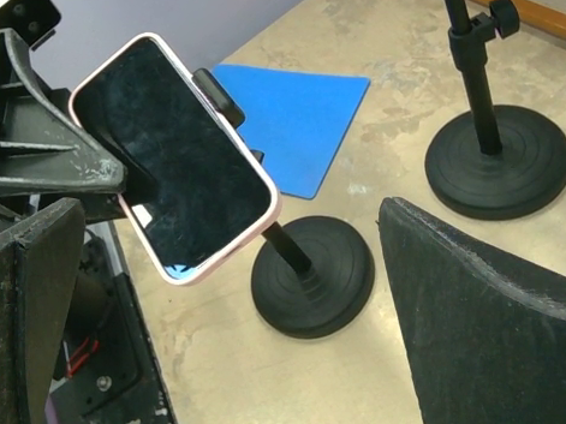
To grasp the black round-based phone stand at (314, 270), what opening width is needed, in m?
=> About 0.110 m, judging by the image.
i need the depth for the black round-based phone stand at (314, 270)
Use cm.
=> Depth: 44.5 cm.
